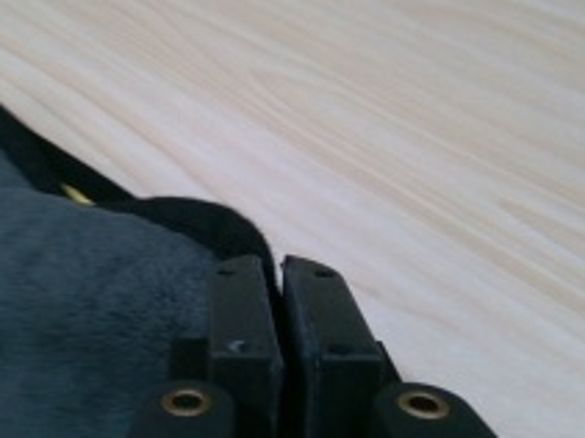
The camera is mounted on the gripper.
Between point (48, 342) and point (12, 9), the one lying at greater depth is point (12, 9).
The scene depth at point (553, 397) is 16 centimeters.
The range from the camera to point (359, 159) is 21 centimeters.
Between point (12, 9) and point (553, 397), the distance is 25 centimeters.
The distance from point (500, 45) to point (203, 70) is 11 centimeters.
The depth of point (203, 70) is 23 centimeters.
